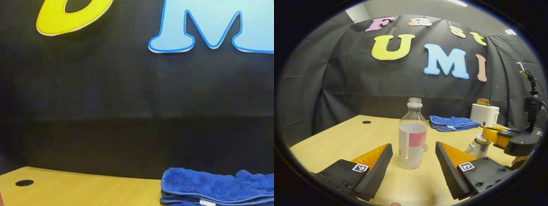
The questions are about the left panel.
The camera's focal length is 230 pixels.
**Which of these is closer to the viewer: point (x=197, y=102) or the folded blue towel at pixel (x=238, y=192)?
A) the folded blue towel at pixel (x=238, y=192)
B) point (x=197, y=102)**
A) the folded blue towel at pixel (x=238, y=192)

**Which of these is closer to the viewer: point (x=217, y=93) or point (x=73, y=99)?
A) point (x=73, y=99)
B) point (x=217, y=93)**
B) point (x=217, y=93)

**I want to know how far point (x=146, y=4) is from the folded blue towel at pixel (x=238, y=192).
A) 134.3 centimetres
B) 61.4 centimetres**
B) 61.4 centimetres

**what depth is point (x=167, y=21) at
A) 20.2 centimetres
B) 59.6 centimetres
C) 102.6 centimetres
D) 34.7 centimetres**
B) 59.6 centimetres

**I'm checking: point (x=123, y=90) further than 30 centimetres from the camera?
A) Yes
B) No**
A) Yes

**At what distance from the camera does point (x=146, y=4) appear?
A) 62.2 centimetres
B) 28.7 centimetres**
A) 62.2 centimetres

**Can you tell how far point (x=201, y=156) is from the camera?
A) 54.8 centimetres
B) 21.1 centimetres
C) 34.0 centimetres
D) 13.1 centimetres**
A) 54.8 centimetres

